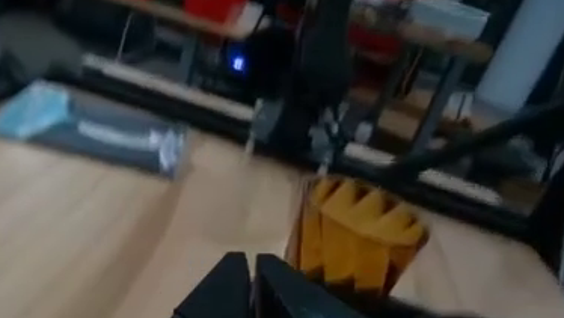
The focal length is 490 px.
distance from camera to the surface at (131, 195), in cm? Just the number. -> 47.6
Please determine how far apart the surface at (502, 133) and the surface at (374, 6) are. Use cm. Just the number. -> 173.5
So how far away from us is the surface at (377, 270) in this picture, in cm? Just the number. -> 32.7
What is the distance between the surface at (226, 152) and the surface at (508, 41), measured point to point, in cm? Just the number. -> 407.3
